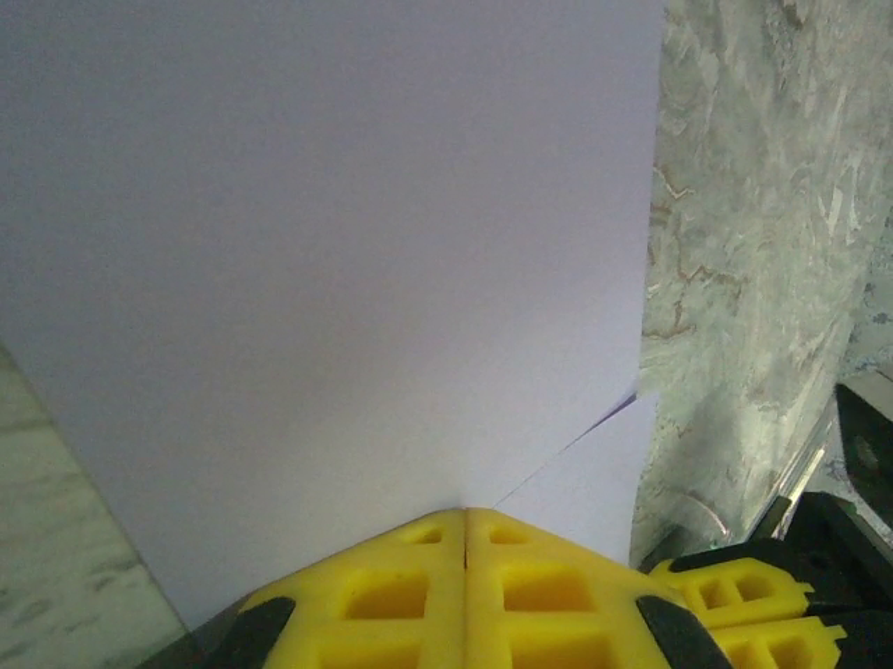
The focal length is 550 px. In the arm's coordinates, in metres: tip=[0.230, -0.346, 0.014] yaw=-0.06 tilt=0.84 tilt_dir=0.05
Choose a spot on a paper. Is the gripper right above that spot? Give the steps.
Paper: at (324, 244)
Spot straight below the gripper: (452, 535)
Error right in the image ≈ -0.021 m
Error up in the image ≈ 0.054 m
Image right, in the arm's axes = (cos(yaw), sin(yaw)) = (cos(-0.06), sin(-0.06)) = (0.998, -0.060)
Image up, in the arm's axes = (-sin(yaw), cos(yaw)) = (0.060, 0.998)
Move = error right · image right + error up · image up = -0.021 · (0.998, -0.060) + 0.054 · (0.060, 0.998) = (-0.018, 0.055) m
Target = tip + move = (0.230, -0.346) + (-0.018, 0.055) = (0.212, -0.291) m
Distance to move = √((-0.018)² + 0.055²) = 0.058 m
Lined up (within 0.02 m)? 0.058 ≥ 0.02, so no
